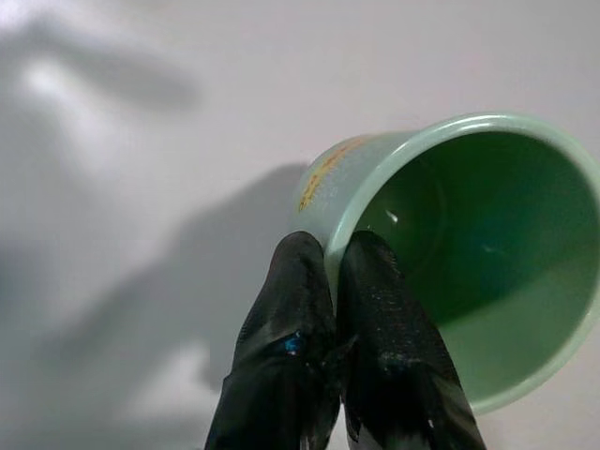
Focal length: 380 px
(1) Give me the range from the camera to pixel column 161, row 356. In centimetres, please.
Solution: 19.5 centimetres
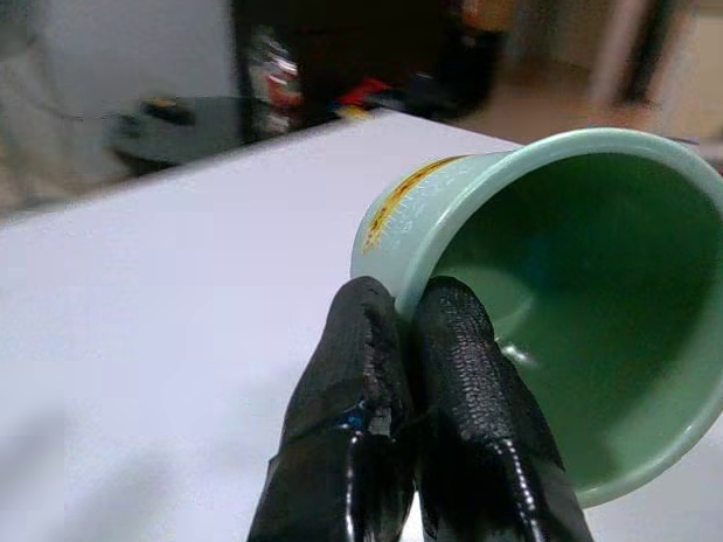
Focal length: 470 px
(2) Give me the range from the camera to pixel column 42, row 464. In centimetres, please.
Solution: 24.2 centimetres
